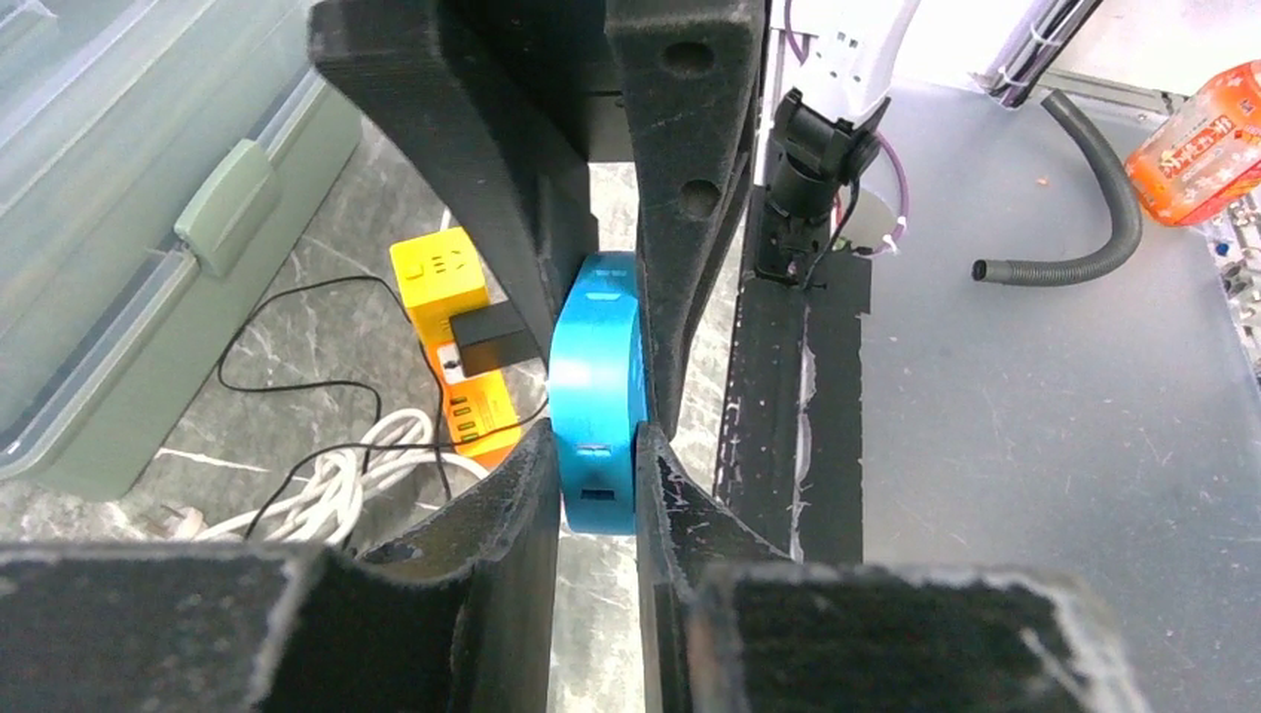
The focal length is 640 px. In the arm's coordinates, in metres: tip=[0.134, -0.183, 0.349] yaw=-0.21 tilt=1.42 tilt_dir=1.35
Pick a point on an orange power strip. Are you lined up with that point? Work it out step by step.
Orange power strip: pixel (434, 260)
Going straight down, the gripper lands at: (583, 633)
Error right in the picture: about -0.121 m
Error up in the picture: about 0.239 m
Picture right, in the arm's axes = (cos(yaw), sin(yaw)) = (cos(-0.21), sin(-0.21)) = (0.978, -0.208)
Picture up, in the arm's axes = (-sin(yaw), cos(yaw)) = (0.208, 0.978)
Move = error right * picture right + error up * picture up = -0.121 * (0.978, -0.208) + 0.239 * (0.208, 0.978) = (-0.069, 0.259) m
Target = tip + move = (0.134, -0.183) + (-0.069, 0.259) = (0.065, 0.076) m
Length of the move = sqrt((-0.069)^2 + 0.259^2) = 0.268 m
Lined up (within 0.02 m)? 0.268 >= 0.02, so no
